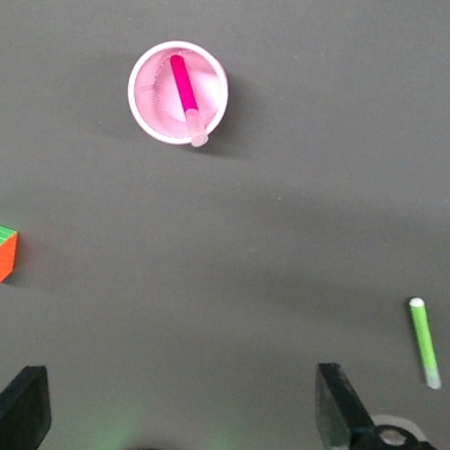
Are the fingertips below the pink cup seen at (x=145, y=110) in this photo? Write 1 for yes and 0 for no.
1
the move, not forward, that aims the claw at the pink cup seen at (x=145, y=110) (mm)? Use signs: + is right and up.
-57, 145
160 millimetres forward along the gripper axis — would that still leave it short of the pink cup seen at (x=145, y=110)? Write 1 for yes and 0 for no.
1
